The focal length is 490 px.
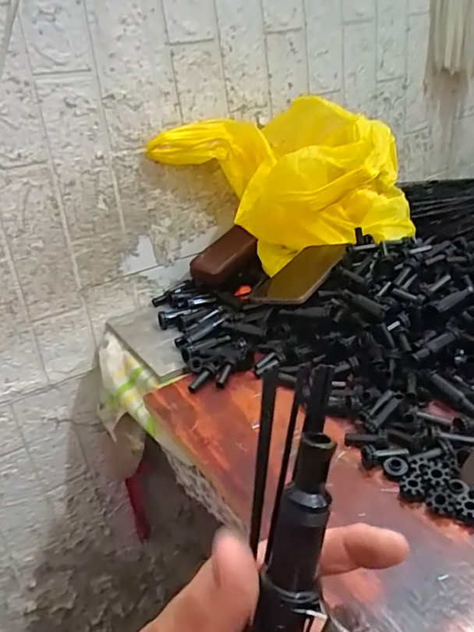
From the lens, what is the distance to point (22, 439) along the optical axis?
2.416 ft

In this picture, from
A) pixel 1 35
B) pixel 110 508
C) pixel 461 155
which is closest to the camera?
pixel 1 35

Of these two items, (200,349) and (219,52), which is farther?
(219,52)

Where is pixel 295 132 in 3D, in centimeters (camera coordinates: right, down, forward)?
(8.6, -26.8, 72.3)

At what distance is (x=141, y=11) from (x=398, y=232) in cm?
44.0

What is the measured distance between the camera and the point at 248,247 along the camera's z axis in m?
0.740

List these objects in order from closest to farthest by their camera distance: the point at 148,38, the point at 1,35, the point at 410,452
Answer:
the point at 410,452 → the point at 1,35 → the point at 148,38

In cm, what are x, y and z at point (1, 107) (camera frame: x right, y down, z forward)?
(-27.5, -24.4, 57.9)

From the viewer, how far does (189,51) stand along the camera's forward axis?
668 millimetres

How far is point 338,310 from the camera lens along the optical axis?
1.893 feet

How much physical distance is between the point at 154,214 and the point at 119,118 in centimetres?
14.0

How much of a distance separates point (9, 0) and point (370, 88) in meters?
0.581

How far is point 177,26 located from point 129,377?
0.459 meters

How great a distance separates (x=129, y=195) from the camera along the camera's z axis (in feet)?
2.300

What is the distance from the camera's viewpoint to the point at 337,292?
602 mm

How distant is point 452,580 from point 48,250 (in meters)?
0.582

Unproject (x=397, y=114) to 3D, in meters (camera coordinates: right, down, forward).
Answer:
(0.298, -0.374, 0.918)

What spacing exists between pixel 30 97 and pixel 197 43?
0.234m

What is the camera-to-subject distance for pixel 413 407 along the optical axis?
0.449 metres

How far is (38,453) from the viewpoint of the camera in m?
0.761

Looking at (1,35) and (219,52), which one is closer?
(1,35)

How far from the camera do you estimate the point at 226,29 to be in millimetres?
679
